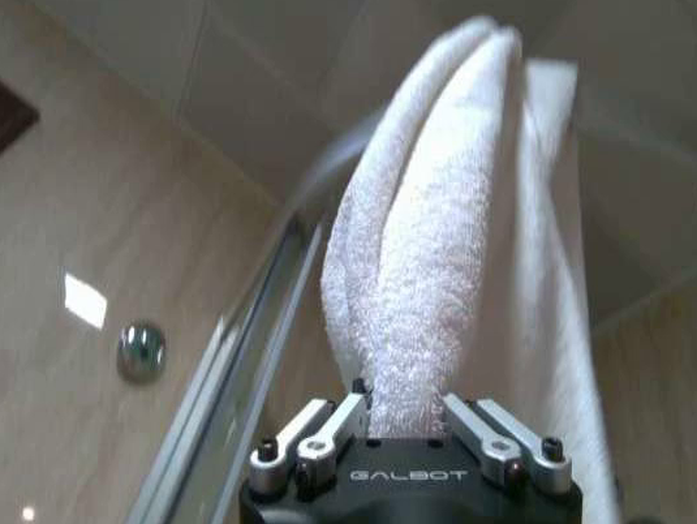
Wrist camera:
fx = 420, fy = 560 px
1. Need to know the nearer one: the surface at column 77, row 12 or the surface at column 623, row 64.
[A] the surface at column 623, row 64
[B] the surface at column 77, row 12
A
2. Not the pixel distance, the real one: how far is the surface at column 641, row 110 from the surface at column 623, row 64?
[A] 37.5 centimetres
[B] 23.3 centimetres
A
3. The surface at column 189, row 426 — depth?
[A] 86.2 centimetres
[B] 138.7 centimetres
A
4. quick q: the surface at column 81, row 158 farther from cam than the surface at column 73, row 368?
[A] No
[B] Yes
B
